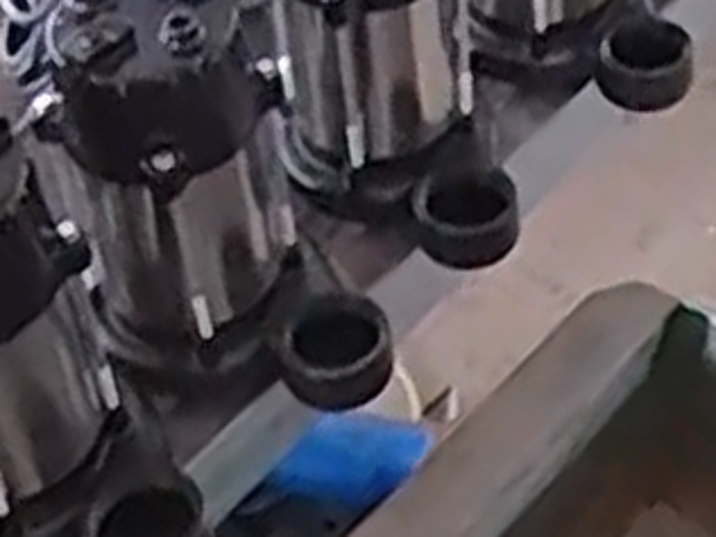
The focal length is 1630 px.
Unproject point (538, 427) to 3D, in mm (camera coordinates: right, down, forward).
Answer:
(87, 77, 797)

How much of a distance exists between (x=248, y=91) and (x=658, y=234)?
120.8cm

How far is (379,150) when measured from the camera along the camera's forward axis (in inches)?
34.33

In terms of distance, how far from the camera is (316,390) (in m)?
0.788

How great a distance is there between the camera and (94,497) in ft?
2.436

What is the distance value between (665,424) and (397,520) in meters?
0.164

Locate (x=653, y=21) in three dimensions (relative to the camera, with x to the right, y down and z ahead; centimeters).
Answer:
(17.2, -14.3, 94.0)

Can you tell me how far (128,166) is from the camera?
28.60 inches

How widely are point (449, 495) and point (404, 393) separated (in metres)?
0.850

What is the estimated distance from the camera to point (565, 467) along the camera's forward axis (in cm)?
81.4

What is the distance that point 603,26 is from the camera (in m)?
0.945

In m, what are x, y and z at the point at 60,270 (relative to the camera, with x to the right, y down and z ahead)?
(-0.124, 0.001, 0.683)

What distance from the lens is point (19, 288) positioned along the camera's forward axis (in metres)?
0.669

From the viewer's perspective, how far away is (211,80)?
700 mm

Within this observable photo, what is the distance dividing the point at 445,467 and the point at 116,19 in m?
0.260

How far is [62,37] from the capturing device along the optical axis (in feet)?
2.315
